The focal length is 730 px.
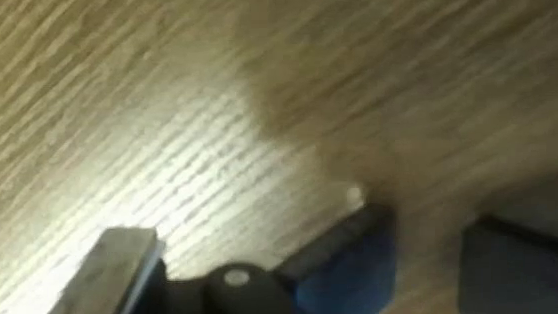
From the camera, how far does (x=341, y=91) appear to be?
0.542 feet

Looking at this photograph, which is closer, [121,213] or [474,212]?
[474,212]

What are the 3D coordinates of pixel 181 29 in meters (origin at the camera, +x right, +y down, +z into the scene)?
(-0.023, -0.030, 0.172)

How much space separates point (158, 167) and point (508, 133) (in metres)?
0.088

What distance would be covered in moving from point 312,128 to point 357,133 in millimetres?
11

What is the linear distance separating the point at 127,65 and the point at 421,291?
0.299ft

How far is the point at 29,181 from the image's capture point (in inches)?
8.25

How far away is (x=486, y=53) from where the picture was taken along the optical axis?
0.150 meters

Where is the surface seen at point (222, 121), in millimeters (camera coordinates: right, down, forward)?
(-14, -9, 179)

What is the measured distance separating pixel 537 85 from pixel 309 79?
1.95 inches

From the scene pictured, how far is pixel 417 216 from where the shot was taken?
0.171m

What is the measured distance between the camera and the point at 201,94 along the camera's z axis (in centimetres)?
17.8

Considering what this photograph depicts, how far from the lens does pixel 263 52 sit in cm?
16.8

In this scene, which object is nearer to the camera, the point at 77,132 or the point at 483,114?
the point at 483,114

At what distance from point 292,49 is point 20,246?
0.365 ft

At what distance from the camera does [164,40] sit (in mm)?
175

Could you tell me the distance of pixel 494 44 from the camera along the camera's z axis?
149 mm

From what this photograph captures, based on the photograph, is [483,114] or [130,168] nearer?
[483,114]

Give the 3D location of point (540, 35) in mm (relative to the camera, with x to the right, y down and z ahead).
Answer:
(52, -24, 145)

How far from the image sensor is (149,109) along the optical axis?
0.607 feet

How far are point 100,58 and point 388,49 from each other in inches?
2.86
